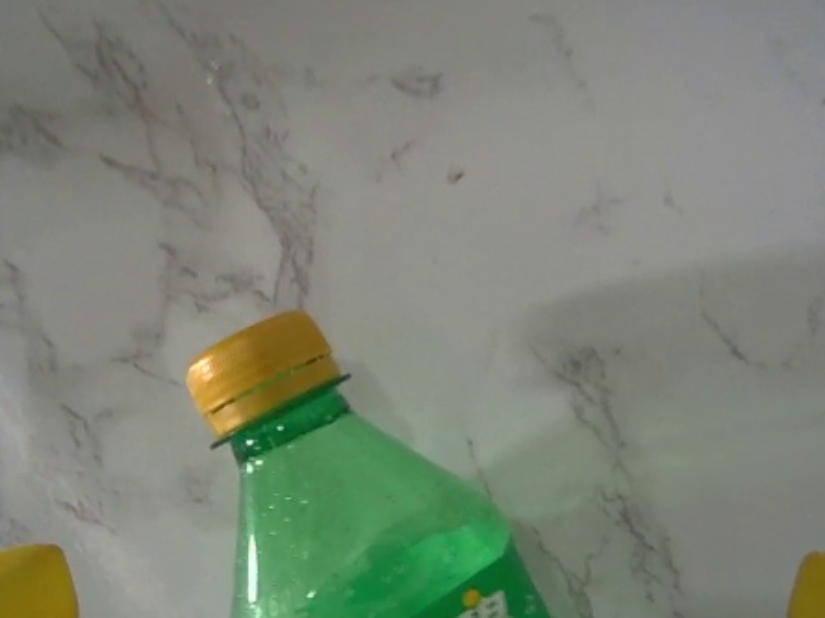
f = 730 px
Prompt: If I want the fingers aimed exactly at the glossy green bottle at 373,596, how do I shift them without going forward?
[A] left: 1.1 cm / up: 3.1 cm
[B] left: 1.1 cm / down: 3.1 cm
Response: B

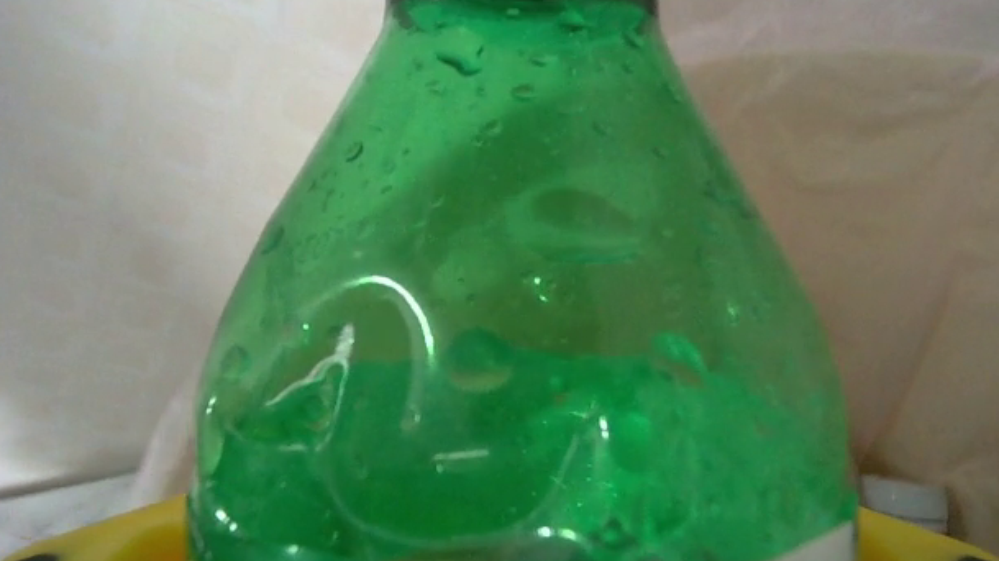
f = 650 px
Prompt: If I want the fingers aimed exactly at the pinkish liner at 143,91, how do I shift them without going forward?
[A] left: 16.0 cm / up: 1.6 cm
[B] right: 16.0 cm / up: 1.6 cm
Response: A

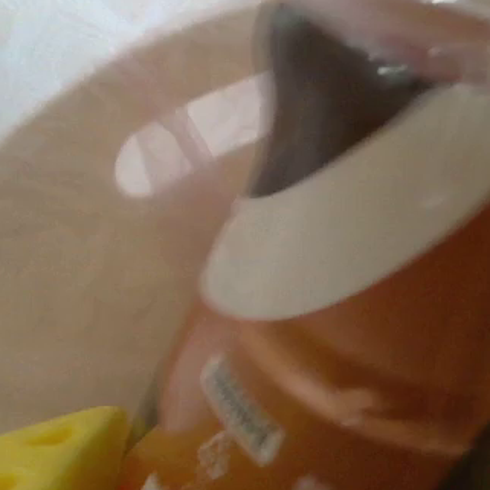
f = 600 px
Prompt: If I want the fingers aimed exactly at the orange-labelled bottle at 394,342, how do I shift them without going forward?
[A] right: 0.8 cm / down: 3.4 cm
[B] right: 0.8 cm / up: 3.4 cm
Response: B

